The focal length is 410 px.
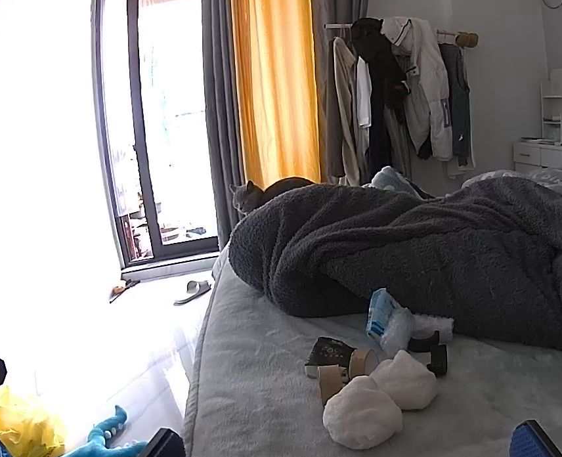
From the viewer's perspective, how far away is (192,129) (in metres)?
2.530

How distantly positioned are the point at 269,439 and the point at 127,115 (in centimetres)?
254.2

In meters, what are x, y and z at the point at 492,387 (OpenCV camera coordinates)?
(0.229, 0.168, 0.370)

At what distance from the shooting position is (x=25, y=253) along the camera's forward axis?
1440mm

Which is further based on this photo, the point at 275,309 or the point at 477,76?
the point at 477,76

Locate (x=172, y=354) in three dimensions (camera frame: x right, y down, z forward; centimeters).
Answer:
(-43.1, 47.0, 147.4)

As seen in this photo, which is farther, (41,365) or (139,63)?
(139,63)

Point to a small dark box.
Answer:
(327, 358)

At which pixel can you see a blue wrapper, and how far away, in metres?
(385, 318), 0.500 metres

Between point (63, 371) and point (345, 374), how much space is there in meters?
1.497

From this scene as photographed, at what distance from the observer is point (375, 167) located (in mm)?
2079

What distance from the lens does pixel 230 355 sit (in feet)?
1.723

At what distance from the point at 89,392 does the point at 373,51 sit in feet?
6.560

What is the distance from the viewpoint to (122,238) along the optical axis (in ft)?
8.464

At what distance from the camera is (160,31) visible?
2.353m

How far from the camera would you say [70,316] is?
5.678 ft

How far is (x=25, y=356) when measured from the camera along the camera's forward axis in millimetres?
1274

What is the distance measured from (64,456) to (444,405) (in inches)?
39.73

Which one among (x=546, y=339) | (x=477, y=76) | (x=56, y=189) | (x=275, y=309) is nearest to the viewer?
(x=546, y=339)
